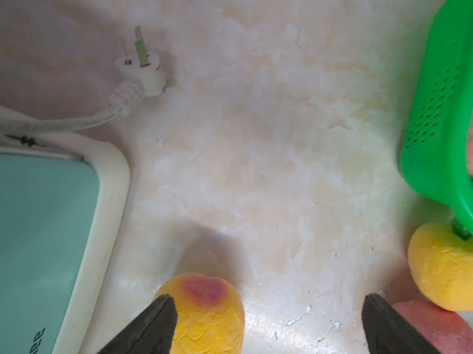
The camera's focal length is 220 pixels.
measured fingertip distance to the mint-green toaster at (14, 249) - 14.0 cm
